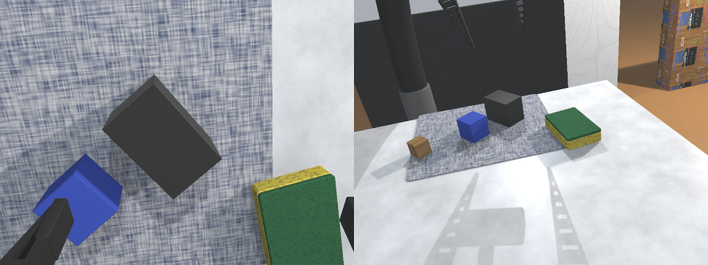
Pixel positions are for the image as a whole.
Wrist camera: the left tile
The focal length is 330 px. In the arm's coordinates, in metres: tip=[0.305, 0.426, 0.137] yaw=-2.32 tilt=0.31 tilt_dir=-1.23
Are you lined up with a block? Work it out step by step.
Block: pixel (161, 137)
Where the gripper would land: (181, 127)
Gap right in the picture: about -0.014 m
Gap up in the picture: about -0.007 m
Picture right, in the arm's axes = (cos(yaw), sin(yaw)) = (cos(-2.32), sin(-2.32)) = (-0.681, -0.732)
Picture up, in the arm's axes = (-sin(yaw), cos(yaw)) = (0.732, -0.681)
Move = gap right * picture right + gap up * picture up = -0.014 * (-0.681, -0.732) + (-0.007) * (0.732, -0.681) = (0.004, 0.015) m
Target = tip + move = (0.305, 0.426) + (0.004, 0.015) = (0.309, 0.441) m
Distance to move = sqrt(0.004^2 + 0.015^2) = 0.016 m
Lined up (within 0.02 m)? 0.016 < 0.02, so yes
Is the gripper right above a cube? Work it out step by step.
Cube: pixel (84, 197)
Where the gripper would land: (181, 127)
Gap right in the picture: about -0.076 m
Gap up in the picture: about -0.056 m
Picture right, in the arm's axes = (cos(yaw), sin(yaw)) = (cos(-2.32), sin(-2.32)) = (-0.681, -0.732)
Picture up, in the arm's axes = (-sin(yaw), cos(yaw)) = (0.732, -0.681)
Move = gap right * picture right + gap up * picture up = -0.076 * (-0.681, -0.732) + (-0.056) * (0.732, -0.681) = (0.011, 0.094) m
Target = tip + move = (0.305, 0.426) + (0.011, 0.094) = (0.316, 0.520) m
Distance to move = sqrt(0.011^2 + 0.094^2) = 0.095 m
Lined up (within 0.02 m)? 0.095 >= 0.02, so no
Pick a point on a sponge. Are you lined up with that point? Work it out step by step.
Sponge: pixel (299, 226)
Where the gripper would land: (181, 127)
Gap right in the picture: about 0.111 m
Gap up in the picture: about -0.112 m
Picture right, in the arm's axes = (cos(yaw), sin(yaw)) = (cos(-2.32), sin(-2.32)) = (-0.681, -0.732)
Picture up, in the arm's axes = (-sin(yaw), cos(yaw)) = (0.732, -0.681)
Move = gap right * picture right + gap up * picture up = 0.111 * (-0.681, -0.732) + (-0.112) * (0.732, -0.681) = (-0.158, -0.005) m
Target = tip + move = (0.305, 0.426) + (-0.158, -0.005) = (0.147, 0.421) m
Distance to move = sqrt((-0.158)^2 + (-0.005)^2) = 0.158 m
Lined up (within 0.02 m)? 0.158 >= 0.02, so no
